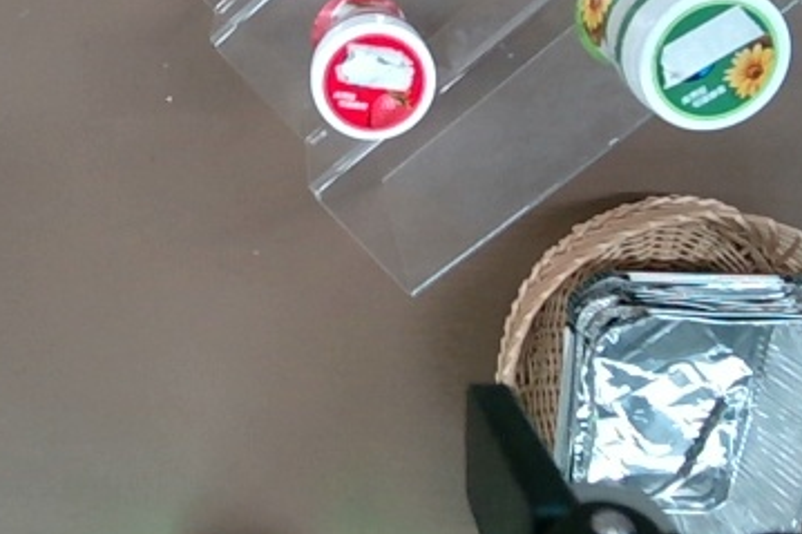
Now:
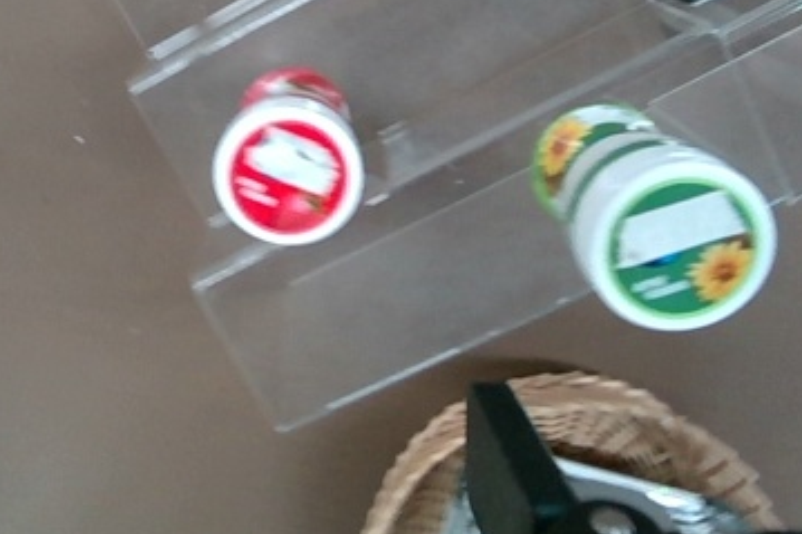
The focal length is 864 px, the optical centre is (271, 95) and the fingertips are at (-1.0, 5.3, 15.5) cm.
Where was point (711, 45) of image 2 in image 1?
out of view
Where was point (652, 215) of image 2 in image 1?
[684, 39]
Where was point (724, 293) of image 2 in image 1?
[758, 87]
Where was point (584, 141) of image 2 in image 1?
out of view
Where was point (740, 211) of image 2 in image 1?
[755, 18]
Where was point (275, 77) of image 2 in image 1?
[338, 1]
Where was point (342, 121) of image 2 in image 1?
[406, 25]
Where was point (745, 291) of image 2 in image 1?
[774, 81]
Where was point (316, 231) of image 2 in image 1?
[406, 121]
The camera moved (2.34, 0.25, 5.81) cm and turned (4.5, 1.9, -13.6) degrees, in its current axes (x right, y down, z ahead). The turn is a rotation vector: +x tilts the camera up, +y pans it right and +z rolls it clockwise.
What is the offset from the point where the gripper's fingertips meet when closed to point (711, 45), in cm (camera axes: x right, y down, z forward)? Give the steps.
In image 1: out of view, so can't triangulate
Depth ≈ 32.8 cm
Right of the camera = (x − centre x) × depth ÷ focal length = (711 − 271) × 32.8 ÷ 864 = 16.7 cm
Down from the camera = (y − centre y) × depth ÷ focal length = (45 − 95) × 32.8 ÷ 864 = -1.9 cm
Offset = (right, down, depth) − fingertips = (16.7, -1.9, 32.8) − (-1.0, 5.3, 15.5) = (17.7, -7.2, 17.3) cm
Between the fingers? no
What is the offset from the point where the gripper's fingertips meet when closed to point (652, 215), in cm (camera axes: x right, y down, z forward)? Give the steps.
In image 1: (684, 39)
Lens distortion: small, but the shift is too small to rely on once the turn is undone
Depth ≈ 25.6 cm
Right of the camera = (x − centre x) × depth ÷ focal length = (652 − 271) × 25.6 ÷ 864 = 11.3 cm
Down from the camera = (y − centre y) × depth ÷ focal length = (215 − 95) × 25.6 ÷ 864 = 3.6 cm
Offset = (right, down, depth) − fingertips = (11.3, 3.6, 25.6) − (-1.0, 5.3, 15.5) = (12.3, -1.7, 10.1) cm
Between the fingers? no
